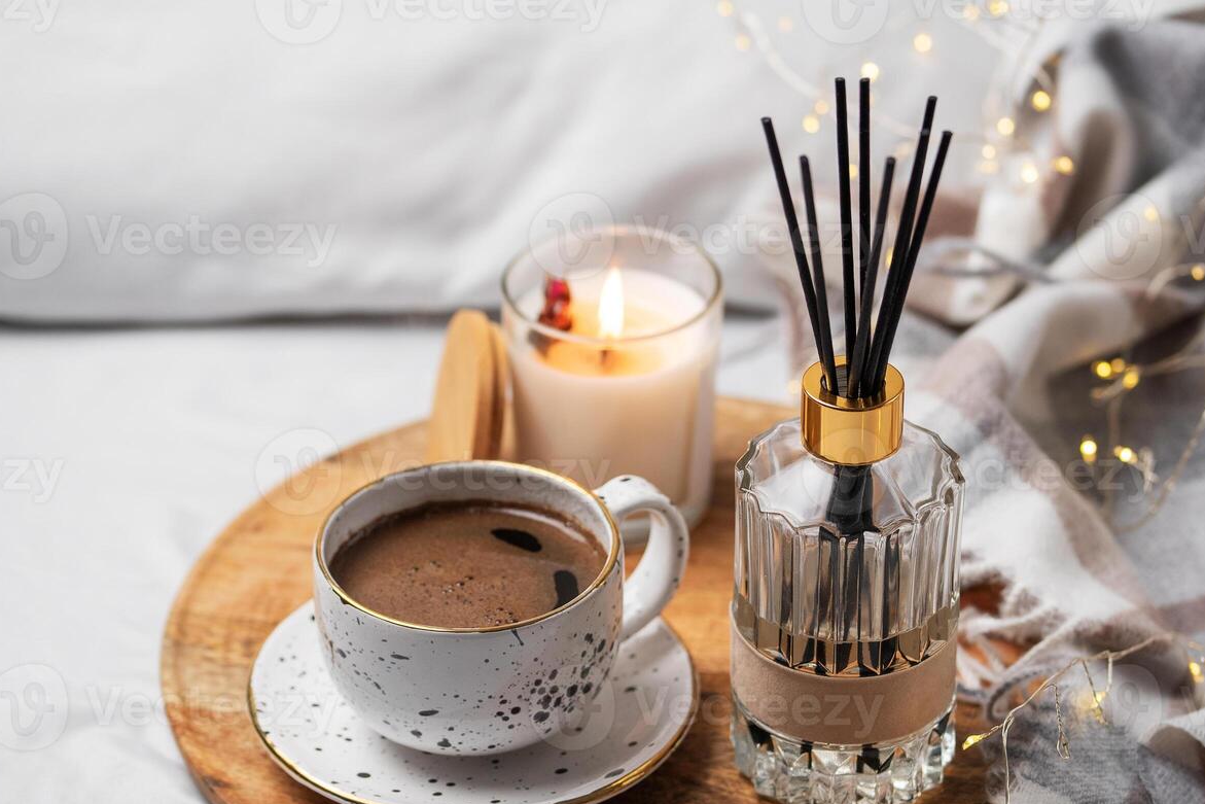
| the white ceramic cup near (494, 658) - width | 9.6 centimetres |
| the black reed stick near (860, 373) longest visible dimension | 19.0 centimetres |
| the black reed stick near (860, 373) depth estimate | 73.5 centimetres |
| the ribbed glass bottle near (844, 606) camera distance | 76.4 centimetres |
